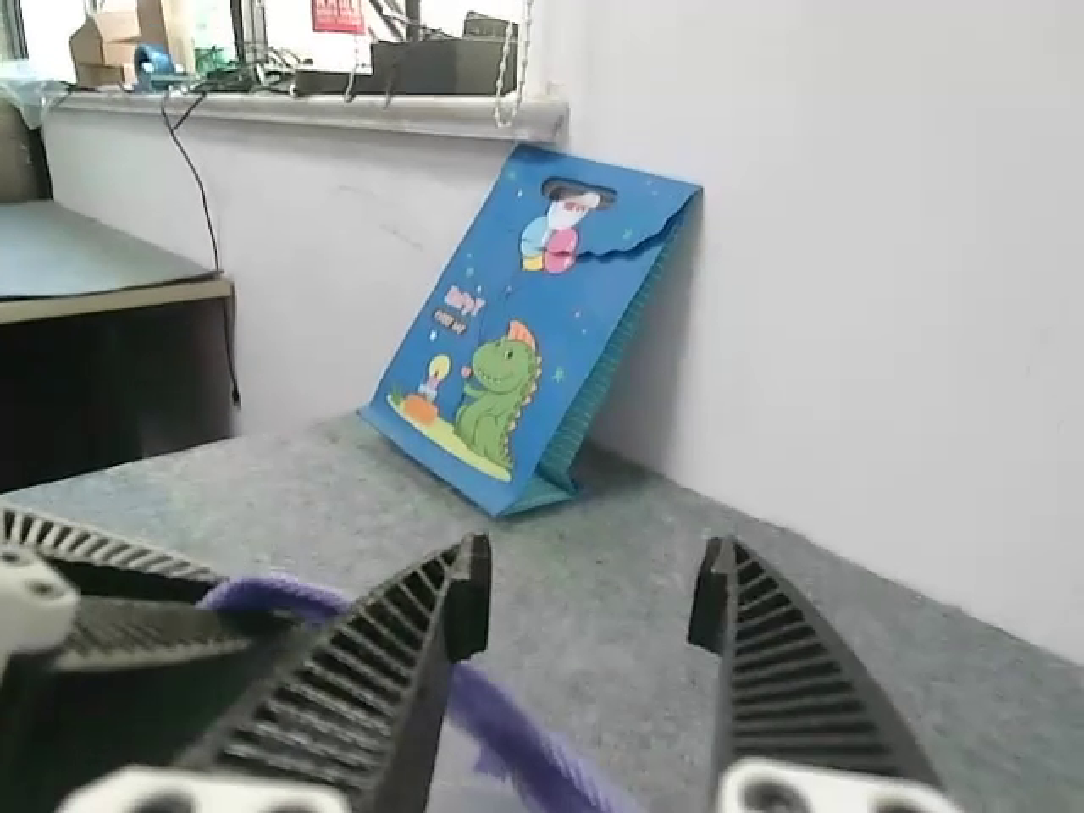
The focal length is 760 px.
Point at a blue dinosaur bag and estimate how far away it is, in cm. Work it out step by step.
Pixel: (527, 324)
Endpoints: (453, 484), (591, 160)
Span in the image = √((591 - 453)² + (484 - 160)²) = 352 px
True span ≈ 26.7 cm
Distance from the camera = focal length · true span / span in the image = 760 · 26.7 / 352 = 57.6 cm
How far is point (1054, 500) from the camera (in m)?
0.408
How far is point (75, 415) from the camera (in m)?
1.223
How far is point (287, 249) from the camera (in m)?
1.013
